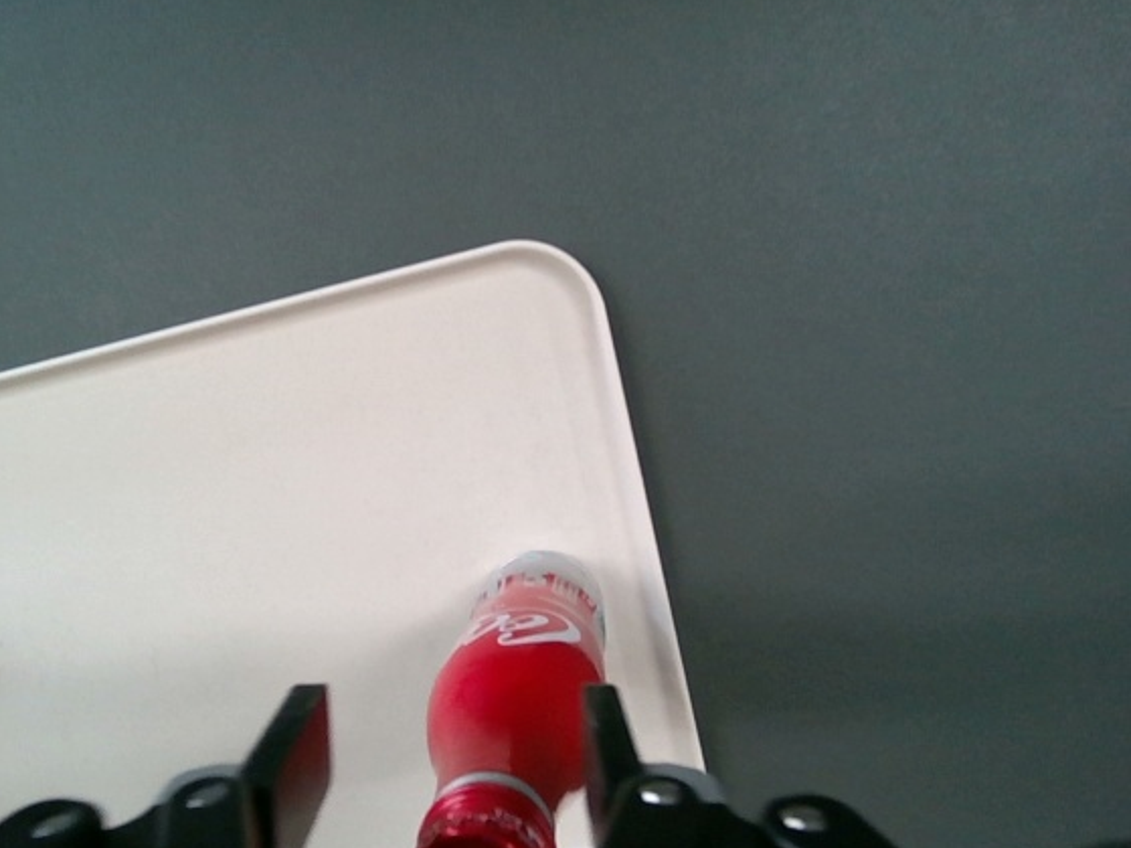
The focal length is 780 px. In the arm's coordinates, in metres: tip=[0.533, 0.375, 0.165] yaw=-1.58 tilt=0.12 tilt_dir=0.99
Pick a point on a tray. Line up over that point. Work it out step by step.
Tray: at (201, 535)
Where the gripper would land: (488, 613)
Offset right in the image ≈ -0.133 m
Offset up in the image ≈ 0.009 m
Image right, in the arm's axes = (cos(yaw), sin(yaw)) = (cos(-1.58), sin(-1.58)) = (-0.009, -1.000)
Image up, in the arm's axes = (-sin(yaw), cos(yaw)) = (1.000, -0.009)
Move = offset right · image right + offset up · image up = -0.133 · (-0.009, -1.000) + 0.009 · (1.000, -0.009) = (0.010, 0.133) m
Target = tip + move = (0.533, 0.375) + (0.010, 0.133) = (0.543, 0.508) m
Length of the move = √(0.010² + 0.133²) = 0.133 m
Lined up before the move (within 0.02 m)? 0.133 ≥ 0.02, so no
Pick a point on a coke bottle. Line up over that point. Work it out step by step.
Coke bottle: at (514, 695)
Where the gripper would land: (488, 613)
Offset right in the image ≈ 0.011 m
Offset up in the image ≈ -0.009 m
Image right, in the arm's axes = (cos(yaw), sin(yaw)) = (cos(-1.58), sin(-1.58)) = (-0.009, -1.000)
Image up, in the arm's axes = (-sin(yaw), cos(yaw)) = (1.000, -0.009)
Move = offset right · image right + offset up · image up = 0.011 · (-0.009, -1.000) + (-0.009) · (1.000, -0.009) = (-0.009, -0.011) m
Target = tip + move = (0.533, 0.375) + (-0.009, -0.011) = (0.524, 0.364) m
Length of the move = √((-0.009)² + (-0.011)²) = 0.014 m
Lined up before the move (within 0.02 m)? 0.014 < 0.02, so yes
